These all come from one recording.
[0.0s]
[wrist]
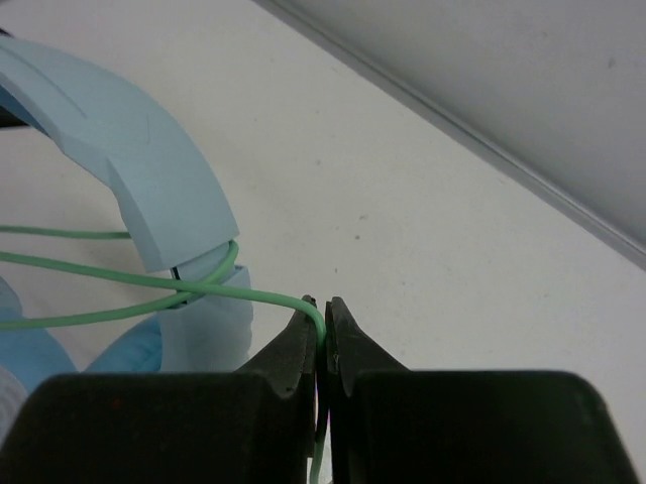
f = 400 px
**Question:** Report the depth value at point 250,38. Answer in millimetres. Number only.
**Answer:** 553

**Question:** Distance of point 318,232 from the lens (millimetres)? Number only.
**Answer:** 432

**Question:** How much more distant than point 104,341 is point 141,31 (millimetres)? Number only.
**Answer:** 177

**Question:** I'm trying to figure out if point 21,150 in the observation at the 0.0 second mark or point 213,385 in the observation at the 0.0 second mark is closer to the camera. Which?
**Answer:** point 213,385 in the observation at the 0.0 second mark

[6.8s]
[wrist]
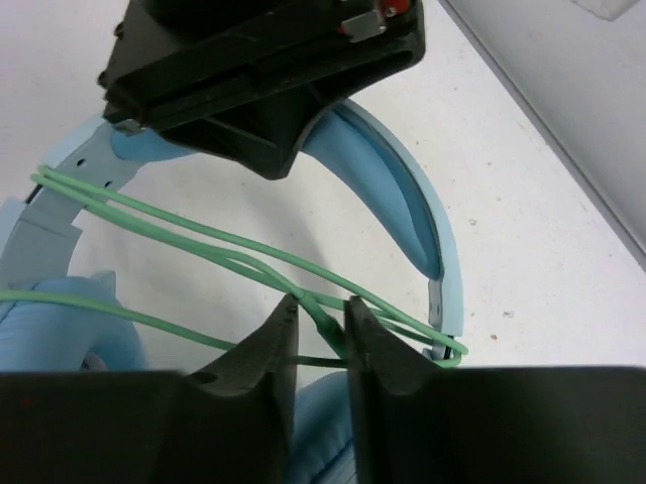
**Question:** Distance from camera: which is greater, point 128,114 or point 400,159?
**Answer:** point 400,159

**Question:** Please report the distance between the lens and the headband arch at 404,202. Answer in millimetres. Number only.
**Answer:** 154

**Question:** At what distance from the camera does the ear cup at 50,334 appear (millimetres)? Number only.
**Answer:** 127

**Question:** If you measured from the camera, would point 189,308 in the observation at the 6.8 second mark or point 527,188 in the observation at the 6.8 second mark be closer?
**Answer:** point 189,308 in the observation at the 6.8 second mark

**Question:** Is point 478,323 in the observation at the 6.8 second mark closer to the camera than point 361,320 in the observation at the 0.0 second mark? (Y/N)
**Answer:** Y

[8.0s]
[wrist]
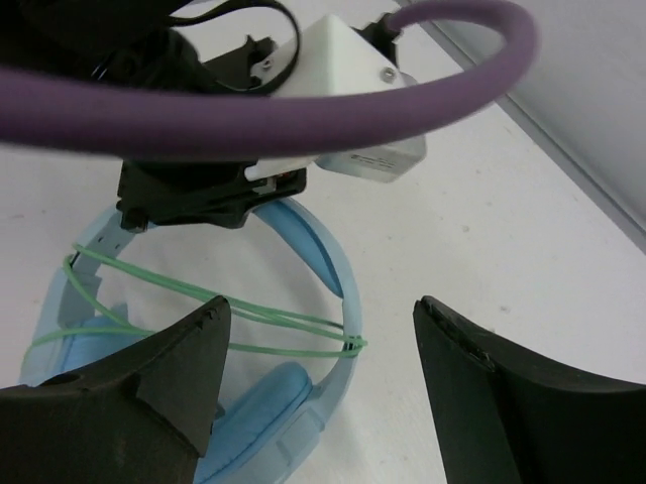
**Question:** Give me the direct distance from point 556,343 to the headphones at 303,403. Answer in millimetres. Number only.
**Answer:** 256

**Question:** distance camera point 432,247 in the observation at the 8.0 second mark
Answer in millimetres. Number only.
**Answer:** 391

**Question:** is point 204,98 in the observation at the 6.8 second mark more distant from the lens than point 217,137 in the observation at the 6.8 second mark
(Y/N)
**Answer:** N

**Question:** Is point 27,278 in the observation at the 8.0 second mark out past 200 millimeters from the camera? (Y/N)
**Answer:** Y

